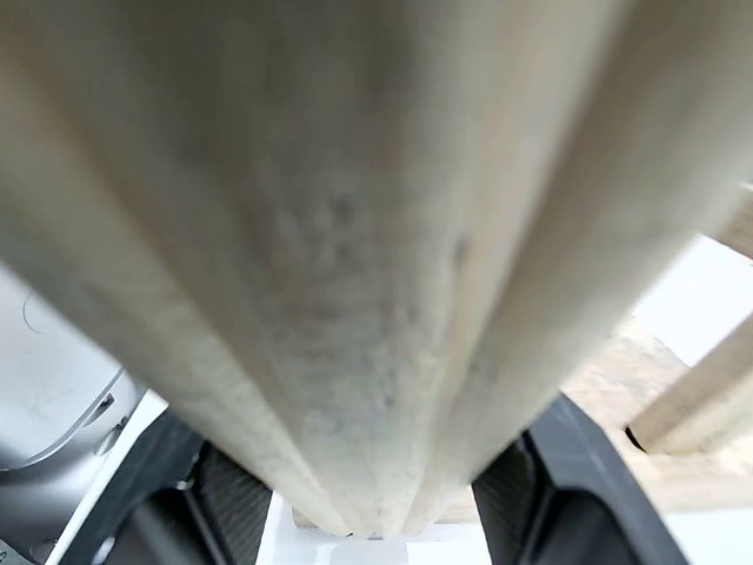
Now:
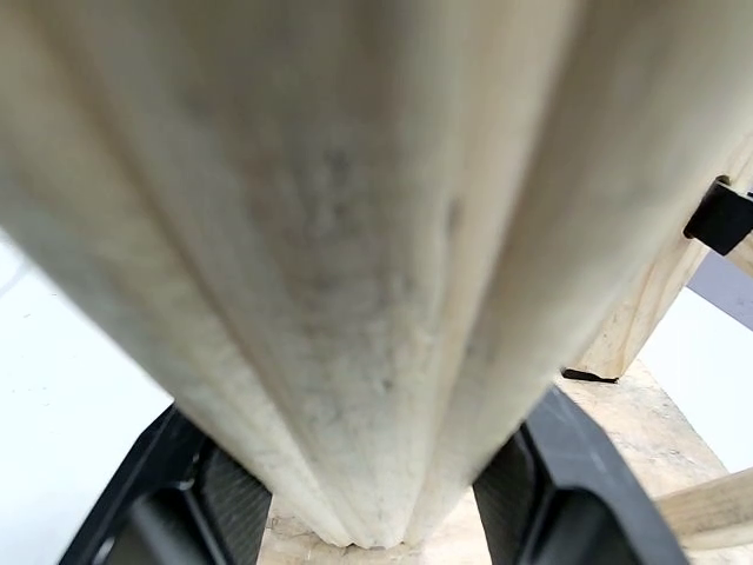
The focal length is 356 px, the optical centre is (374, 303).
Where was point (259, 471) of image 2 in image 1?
on the gripper
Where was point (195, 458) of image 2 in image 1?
on the gripper
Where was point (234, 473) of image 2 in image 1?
on the gripper
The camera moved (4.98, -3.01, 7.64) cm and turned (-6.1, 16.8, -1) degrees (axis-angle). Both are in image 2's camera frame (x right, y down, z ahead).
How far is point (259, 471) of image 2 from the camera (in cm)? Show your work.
Same point in image 1: it moves with the camera, so can't triangulate
Estimated depth ≈ 6.5 cm
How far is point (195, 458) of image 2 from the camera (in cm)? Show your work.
Same point in image 1: it moves with the camera, so can't triangulate
Estimated depth ≈ 5.8 cm
